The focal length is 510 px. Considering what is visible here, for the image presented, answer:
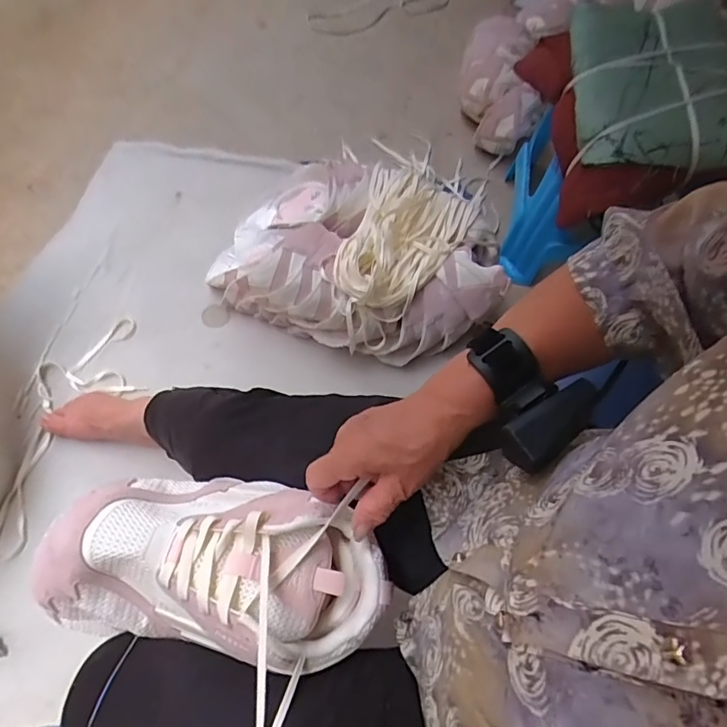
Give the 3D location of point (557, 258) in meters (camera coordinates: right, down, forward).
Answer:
(0.348, -0.188, 0.910)

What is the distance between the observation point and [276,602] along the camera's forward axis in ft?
1.135

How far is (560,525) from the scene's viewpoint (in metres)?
0.238

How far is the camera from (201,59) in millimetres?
1037

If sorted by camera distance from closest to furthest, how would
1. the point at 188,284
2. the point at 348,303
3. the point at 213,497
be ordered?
the point at 213,497
the point at 348,303
the point at 188,284

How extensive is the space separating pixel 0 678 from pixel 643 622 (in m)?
0.803

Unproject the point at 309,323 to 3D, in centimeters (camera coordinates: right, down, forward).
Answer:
(-8.7, -6.4, 81.2)

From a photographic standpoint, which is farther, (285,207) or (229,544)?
(285,207)

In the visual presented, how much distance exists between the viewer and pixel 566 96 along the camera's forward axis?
0.737 m

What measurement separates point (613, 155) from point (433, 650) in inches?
25.76

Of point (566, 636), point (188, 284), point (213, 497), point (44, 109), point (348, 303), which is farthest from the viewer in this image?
point (44, 109)

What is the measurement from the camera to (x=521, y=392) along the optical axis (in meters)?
0.338

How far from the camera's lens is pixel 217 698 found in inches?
12.58

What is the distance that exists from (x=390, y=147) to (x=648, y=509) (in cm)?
106.5

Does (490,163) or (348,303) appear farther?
(490,163)

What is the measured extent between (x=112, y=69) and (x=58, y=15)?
0.194 meters

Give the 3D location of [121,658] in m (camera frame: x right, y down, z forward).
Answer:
(-0.166, 0.203, 0.348)

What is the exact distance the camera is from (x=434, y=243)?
2.589 ft

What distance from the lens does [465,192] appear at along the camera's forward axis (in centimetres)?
107.2

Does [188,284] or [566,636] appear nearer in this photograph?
[566,636]

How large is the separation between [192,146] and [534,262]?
0.737m

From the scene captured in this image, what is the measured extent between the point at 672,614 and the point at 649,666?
21 mm

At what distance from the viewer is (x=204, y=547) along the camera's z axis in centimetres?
35.4
